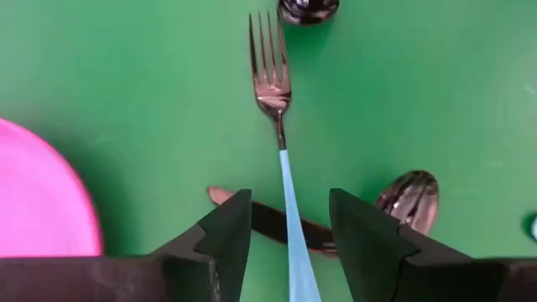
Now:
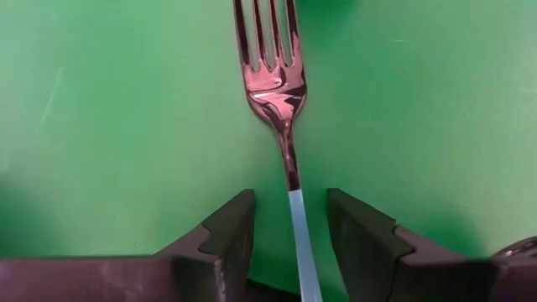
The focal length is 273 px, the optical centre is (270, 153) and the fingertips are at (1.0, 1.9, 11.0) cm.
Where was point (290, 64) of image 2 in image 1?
[282, 79]
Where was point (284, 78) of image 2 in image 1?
[278, 87]
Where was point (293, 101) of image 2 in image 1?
[284, 100]
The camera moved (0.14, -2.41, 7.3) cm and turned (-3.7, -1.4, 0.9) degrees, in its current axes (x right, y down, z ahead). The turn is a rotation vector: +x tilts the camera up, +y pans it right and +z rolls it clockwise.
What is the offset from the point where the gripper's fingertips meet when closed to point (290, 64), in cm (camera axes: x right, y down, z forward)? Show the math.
In image 1: (282, 79)
Lens distortion: small
Corrected for the turn = (282, 79) rotated by (3.7, 1.4, -0.9) degrees = (288, 59)
Disparity in y = 59 - 64 = -5 px, too small to triangulate
Estimated depth ~ 10.4 cm
Right of the camera = (x - centre x) * depth / focal length = (290 - 270) * 10.4 / 273 = 0.8 cm
Down from the camera = (y - centre y) * depth / focal length = (64 - 153) * 10.4 / 273 = -3.4 cm
From the fingertips = (right, down, depth) - fingertips = (0.8, -3.4, 10.4) - (1.0, 1.9, 11.0) = (-0.2, -5.3, -0.6) cm
Between the fingers? no
